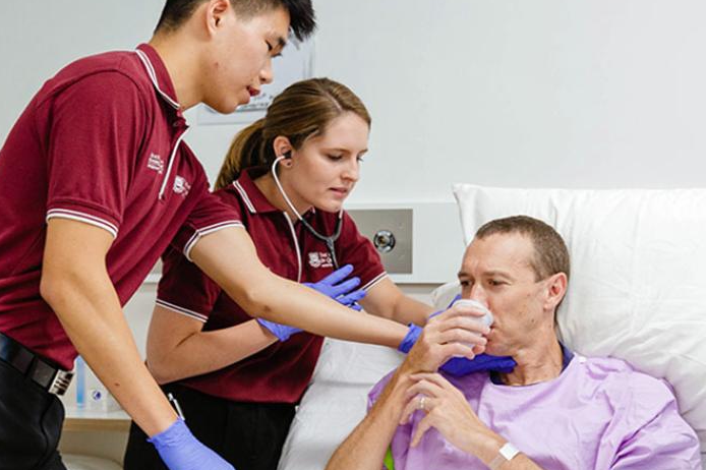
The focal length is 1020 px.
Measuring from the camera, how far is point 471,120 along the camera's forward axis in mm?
2380

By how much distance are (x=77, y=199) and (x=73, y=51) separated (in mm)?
1467

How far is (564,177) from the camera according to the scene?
2.31 meters

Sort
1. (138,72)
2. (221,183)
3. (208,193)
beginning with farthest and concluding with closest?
(221,183) > (208,193) > (138,72)

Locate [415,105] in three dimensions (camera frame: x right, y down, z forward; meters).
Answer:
(0.15, -0.31, 2.42)

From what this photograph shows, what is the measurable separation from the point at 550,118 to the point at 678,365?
804mm

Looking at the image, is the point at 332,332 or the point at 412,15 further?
the point at 412,15

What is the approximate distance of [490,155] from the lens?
7.75 ft

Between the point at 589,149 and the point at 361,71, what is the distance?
58cm

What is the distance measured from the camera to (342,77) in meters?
2.48

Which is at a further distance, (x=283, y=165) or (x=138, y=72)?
(x=283, y=165)

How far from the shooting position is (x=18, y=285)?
4.71 ft

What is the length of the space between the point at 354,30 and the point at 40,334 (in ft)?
4.19

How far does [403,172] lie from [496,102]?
0.27 meters

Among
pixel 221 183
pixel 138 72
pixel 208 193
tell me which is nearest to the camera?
pixel 138 72

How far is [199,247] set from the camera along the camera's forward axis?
1.76 meters

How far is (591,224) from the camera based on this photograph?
72.3 inches

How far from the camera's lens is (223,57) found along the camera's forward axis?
5.17ft

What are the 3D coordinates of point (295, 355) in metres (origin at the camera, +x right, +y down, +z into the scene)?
(-0.11, 0.24, 2.03)

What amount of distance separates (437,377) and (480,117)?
2.94ft

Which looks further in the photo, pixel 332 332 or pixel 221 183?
pixel 221 183

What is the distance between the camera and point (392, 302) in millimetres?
2093

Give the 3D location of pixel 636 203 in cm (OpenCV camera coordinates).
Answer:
(51, -6, 183)
